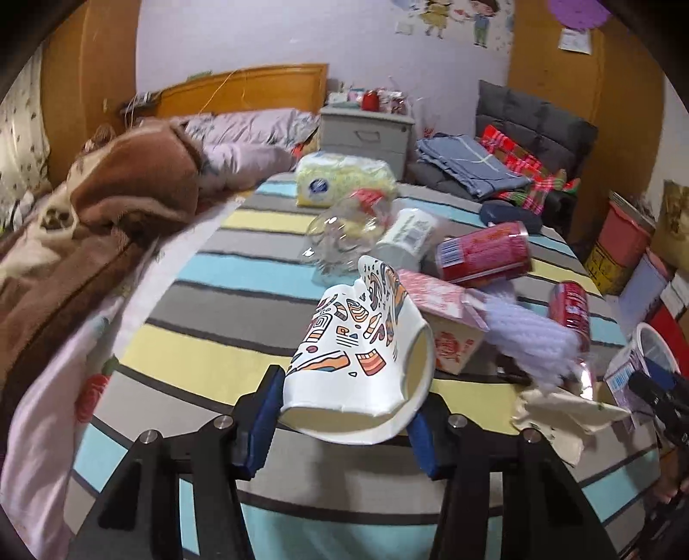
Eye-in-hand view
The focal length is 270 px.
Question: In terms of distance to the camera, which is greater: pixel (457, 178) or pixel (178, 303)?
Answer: pixel (457, 178)

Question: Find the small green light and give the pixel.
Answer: not in view

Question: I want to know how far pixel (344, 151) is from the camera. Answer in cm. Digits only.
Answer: 98.7

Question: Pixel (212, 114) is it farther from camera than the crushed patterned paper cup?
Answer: yes

